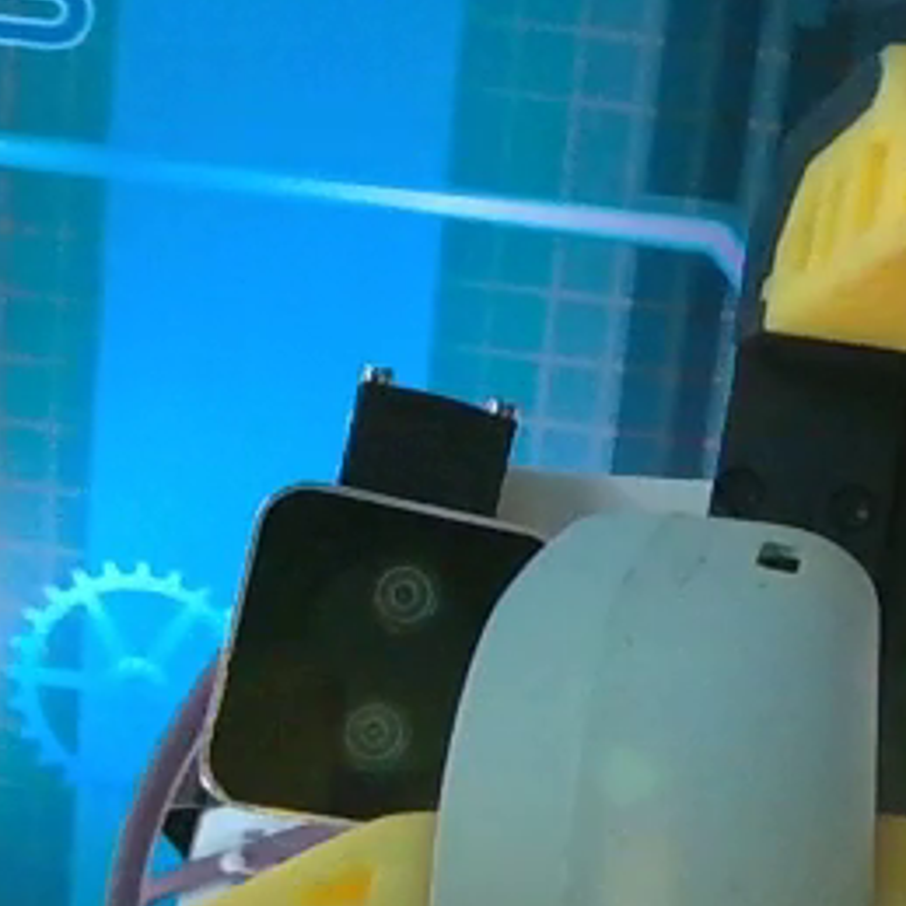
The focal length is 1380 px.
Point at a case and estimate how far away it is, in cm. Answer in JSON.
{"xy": [655, 872], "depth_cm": 7.7}
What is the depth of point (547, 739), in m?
0.08
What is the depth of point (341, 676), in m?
0.17
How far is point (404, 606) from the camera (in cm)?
17.6
